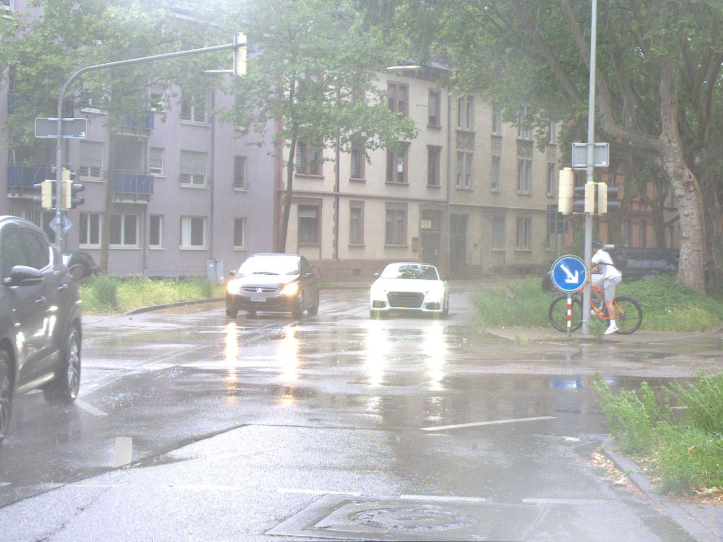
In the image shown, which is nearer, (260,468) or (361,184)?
(260,468)

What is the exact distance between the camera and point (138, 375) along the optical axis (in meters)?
16.6

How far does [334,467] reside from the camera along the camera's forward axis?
34.0 ft

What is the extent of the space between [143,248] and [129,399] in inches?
2003

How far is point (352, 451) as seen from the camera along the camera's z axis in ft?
36.3

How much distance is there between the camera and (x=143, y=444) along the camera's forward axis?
11.2m

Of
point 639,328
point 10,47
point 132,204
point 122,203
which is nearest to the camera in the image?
point 639,328

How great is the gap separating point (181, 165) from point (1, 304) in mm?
55752

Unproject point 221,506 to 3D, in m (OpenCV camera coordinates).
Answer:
(-0.79, 1.31, 8.71)

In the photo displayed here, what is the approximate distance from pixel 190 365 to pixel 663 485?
31.1 feet

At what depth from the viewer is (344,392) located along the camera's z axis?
15.3 meters

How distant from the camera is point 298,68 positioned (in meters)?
63.4

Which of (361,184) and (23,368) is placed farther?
(361,184)

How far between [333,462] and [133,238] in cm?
5446

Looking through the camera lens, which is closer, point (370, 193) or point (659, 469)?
point (659, 469)

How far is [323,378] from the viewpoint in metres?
16.2

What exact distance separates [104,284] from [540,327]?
10.3 m

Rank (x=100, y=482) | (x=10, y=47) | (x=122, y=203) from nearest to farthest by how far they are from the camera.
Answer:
1. (x=100, y=482)
2. (x=10, y=47)
3. (x=122, y=203)

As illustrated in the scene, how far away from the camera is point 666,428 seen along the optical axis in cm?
1101

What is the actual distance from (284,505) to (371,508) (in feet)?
1.62

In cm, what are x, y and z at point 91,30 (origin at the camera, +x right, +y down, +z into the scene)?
(-923, -815, 5307)

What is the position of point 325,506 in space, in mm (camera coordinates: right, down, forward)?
(-206, 1339, 8862)

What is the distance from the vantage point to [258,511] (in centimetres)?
856
